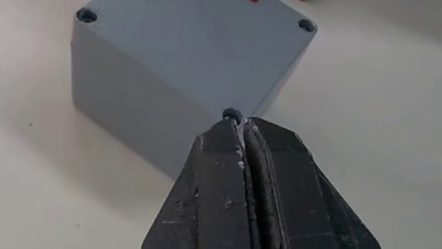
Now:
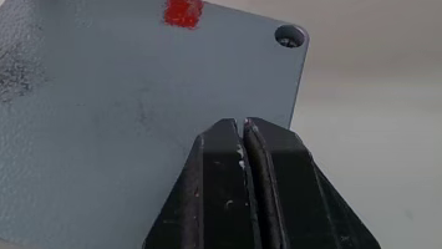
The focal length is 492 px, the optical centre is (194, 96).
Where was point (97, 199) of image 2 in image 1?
[181, 58]
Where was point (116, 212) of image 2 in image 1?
[188, 66]
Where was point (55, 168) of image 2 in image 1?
[164, 37]
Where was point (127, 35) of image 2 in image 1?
out of view
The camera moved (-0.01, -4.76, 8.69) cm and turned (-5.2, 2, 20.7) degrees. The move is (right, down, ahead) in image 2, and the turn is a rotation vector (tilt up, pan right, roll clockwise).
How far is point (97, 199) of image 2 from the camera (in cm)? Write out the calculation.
In image 1: (181, 58)
Lens distortion: small
With the camera's turn undone = (181, 58) rotated by (5.2, -2, -20.7) degrees = (143, 24)
Shift in y = 24 - 199 = -175 px
Pixels from centre = 24 - 96 = -72 px
Depth = (focal length * move down - pixels from centre * move ahead) / shift = (492 * (-4.76) - (-72) * 8.69) / (-175) = (-2341.92 - (-625.68)) / (-175) = -1716.24 / (-175) = 9.8 cm
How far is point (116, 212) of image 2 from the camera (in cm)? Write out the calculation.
In image 1: (188, 66)
Lens distortion: small
With the camera's turn undone = (188, 66) rotated by (5.2, -2, -20.7) degrees = (153, 29)
Shift in y = 29 - 212 = -183 px
Pixels from centre = 29 - 96 = -67 px
Depth = (focal length * move down - pixels from centre * move ahead) / shift = (492 * (-4.76) - (-67) * 8.69) / (-183) = (-2341.92 - (-582.23)) / (-183) = -1759.69 / (-183) = 9.6 cm
